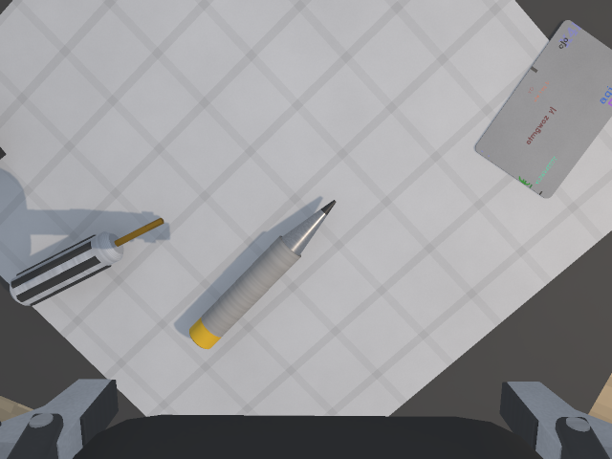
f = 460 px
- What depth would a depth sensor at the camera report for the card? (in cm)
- 26.2 cm
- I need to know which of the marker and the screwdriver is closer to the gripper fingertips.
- The marker
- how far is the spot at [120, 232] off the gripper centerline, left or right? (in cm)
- 11.6 cm to the left
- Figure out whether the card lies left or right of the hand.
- Right
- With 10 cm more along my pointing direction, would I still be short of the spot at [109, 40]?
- Yes
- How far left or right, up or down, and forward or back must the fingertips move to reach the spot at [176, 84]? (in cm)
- 7.8 cm to the left, 10.1 cm up, 16.5 cm forward
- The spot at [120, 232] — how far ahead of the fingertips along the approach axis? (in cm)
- 16.3 cm
